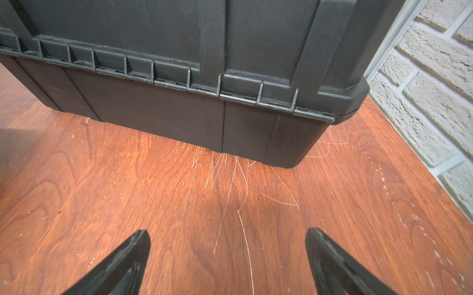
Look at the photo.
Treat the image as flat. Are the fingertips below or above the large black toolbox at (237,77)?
below
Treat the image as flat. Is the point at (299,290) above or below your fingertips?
below
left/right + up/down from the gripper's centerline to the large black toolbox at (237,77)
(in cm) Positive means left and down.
[0, -8]
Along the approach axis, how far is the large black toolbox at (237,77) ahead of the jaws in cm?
7
